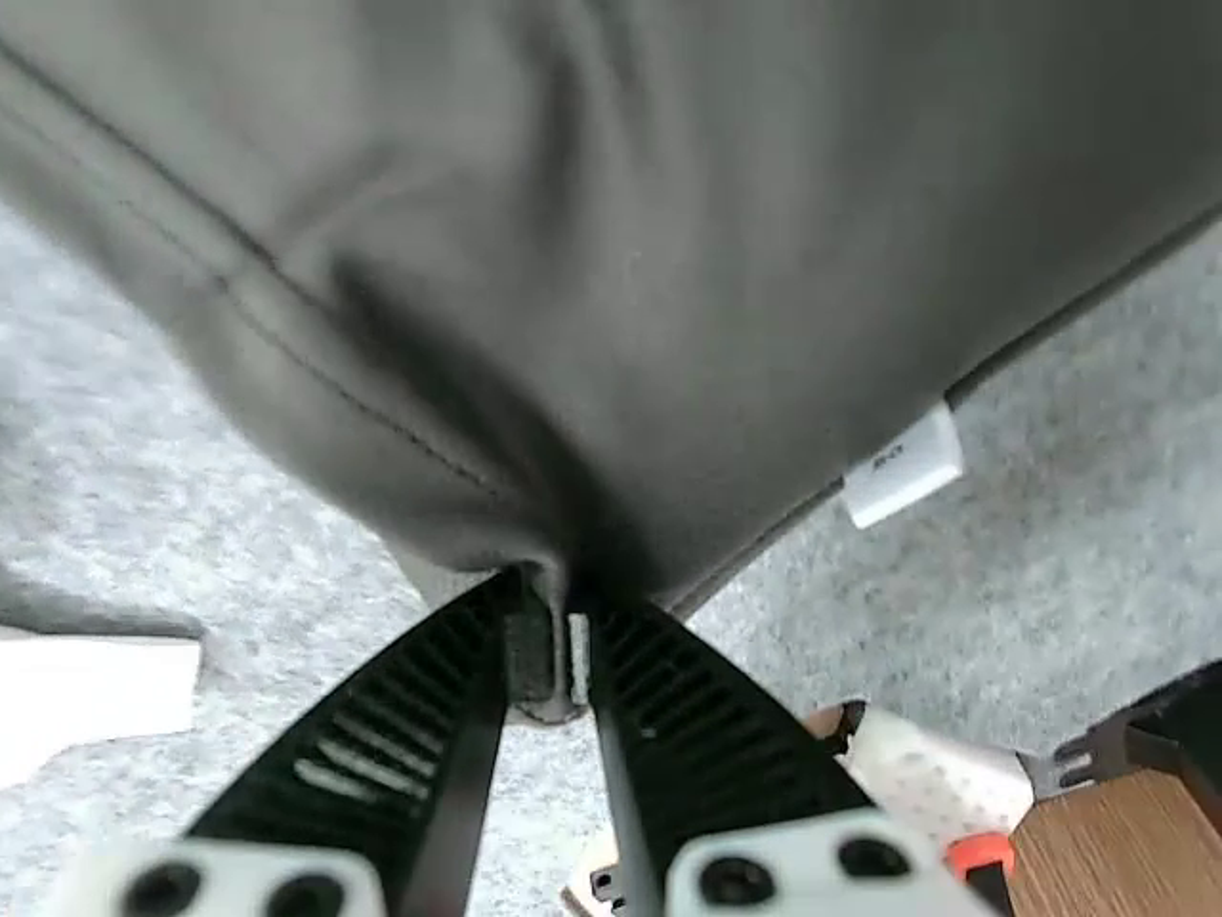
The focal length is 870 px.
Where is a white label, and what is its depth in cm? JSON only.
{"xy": [902, 465], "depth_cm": 17.8}
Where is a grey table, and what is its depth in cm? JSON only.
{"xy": [172, 516], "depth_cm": 17.2}
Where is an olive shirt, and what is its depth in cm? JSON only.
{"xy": [611, 249], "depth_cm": 15.1}
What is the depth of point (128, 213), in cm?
13.5
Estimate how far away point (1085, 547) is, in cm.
21.1
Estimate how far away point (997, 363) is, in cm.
17.5
